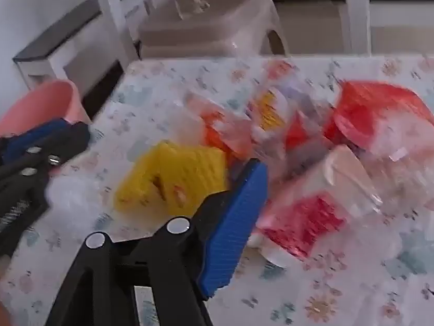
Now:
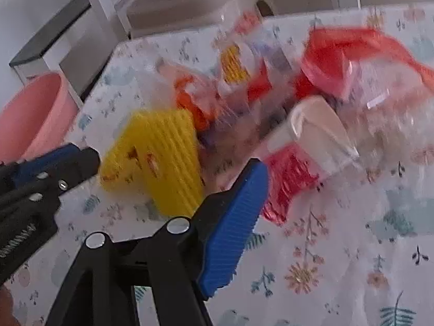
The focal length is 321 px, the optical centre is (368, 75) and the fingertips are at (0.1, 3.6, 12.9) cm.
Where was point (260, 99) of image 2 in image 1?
[297, 148]
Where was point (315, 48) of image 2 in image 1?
[348, 104]
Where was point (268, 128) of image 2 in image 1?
[298, 172]
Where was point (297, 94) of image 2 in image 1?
[328, 144]
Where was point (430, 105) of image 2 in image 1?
out of view
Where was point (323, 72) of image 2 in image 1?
[355, 126]
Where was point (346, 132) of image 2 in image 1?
[371, 181]
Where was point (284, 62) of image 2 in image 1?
[311, 107]
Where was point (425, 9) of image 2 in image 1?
out of view
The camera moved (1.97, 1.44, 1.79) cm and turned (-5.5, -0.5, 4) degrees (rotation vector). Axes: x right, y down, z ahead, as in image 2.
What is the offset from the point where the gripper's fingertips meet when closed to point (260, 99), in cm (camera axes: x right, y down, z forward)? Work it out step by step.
Same point in image 1: (297, 148)
Lens distortion: small
Without the rotation = (297, 148) rotated by (5.5, 0.5, -4) degrees = (305, 121)
Parallax in x = 305 - 260 = 45 px
Pixels from centre = 305 - 368 = -63 px
Depth = (focal length × move right - pixels from centre × move ahead) / parallax = (321 × 1.97 - (-63) × 1.79) / 45 = (632.37 - (-112.77)) / 45 = 745.14 / 45 = 16.6 cm
Right of the camera ≈ -5.8 cm
Down from the camera ≈ 1.3 cm
From the fingertips = (right, down, depth) - fingertips = (-5.8, 1.3, 16.6) - (0.1, 3.6, 12.9) = (-5.9, -2.3, 3.7) cm
Between the fingers? no
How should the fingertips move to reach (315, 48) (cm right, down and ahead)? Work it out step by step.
Same point in image 1: (348, 104)
Lens distortion: small
Without the rotation = (348, 104) rotated by (5.5, 0.5, -4) degrees = (352, 74)
Parallax in x = 352 - 315 = 37 px
Pixels from centre = 352 - 368 = -16 px
Depth = (focal length × move right - pixels from centre × move ahead) / parallax = (321 × 1.97 - (-16) × 1.79) / 37 = (632.37 - (-28.64)) / 37 = 661.01 / 37 = 17.9 cm
Right of the camera = (x - centre x) × depth / focal length = (315 - 368) × 17.9 / 321 = -3.0 cm
Down from the camera = (y - centre y) × depth / focal length = (48 - 75) × 17.9 / 321 = -1.5 cm
From the fingertips = (right, down, depth) - fingertips = (-3.0, -1.5, 17.9) - (0.1, 3.6, 12.9) = (-3.1, -5.1, 5.0) cm
Between the fingers? no
